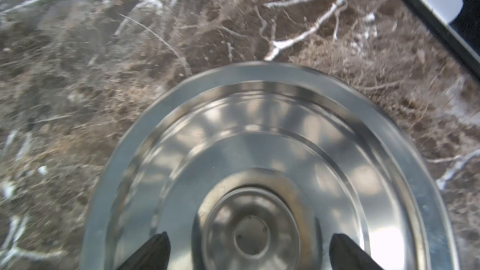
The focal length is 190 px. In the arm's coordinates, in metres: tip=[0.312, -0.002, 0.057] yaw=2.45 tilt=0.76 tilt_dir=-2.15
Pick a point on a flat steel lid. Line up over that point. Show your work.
Flat steel lid: pixel (242, 125)
Spot straight below the gripper: (252, 231)
Gap right in the picture ~ -0.010 m
Gap up in the picture ~ 0.071 m
Picture right, in the arm's axes = (cos(yaw), sin(yaw)) = (cos(2.45), sin(2.45)) = (-0.770, 0.638)
Picture up, in the arm's axes = (-sin(yaw), cos(yaw)) = (-0.638, -0.770)
Move = gap right * picture right + gap up * picture up = -0.010 * (-0.770, 0.638) + 0.071 * (-0.638, -0.770) = (-0.038, -0.061) m
New position = tip + move = (0.312, -0.002) + (-0.038, -0.061) = (0.274, -0.063) m
Distance to move = sqrt((-0.038)**2 + (-0.061)**2) = 0.072 m
Lined up already (within 0.02 m)? 0.072 >= 0.02, so no
